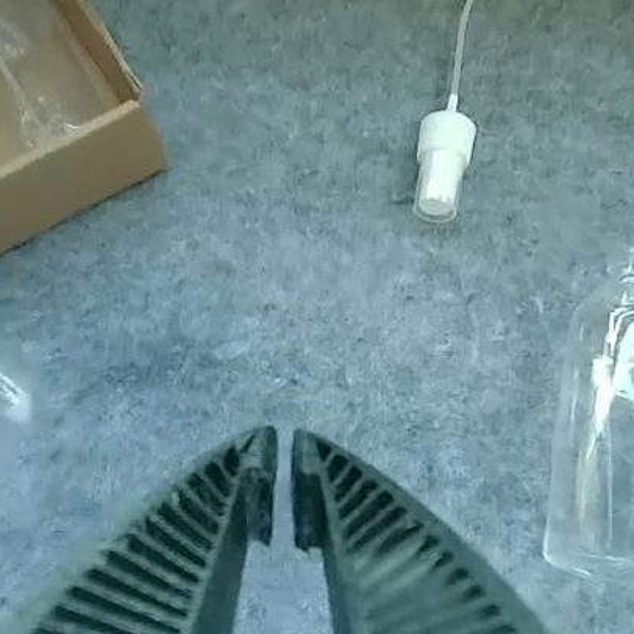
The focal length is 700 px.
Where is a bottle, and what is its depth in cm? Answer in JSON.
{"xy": [622, 444], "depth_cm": 24.3}
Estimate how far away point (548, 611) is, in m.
0.22
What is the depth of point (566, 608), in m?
0.22
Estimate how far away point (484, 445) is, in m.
0.24
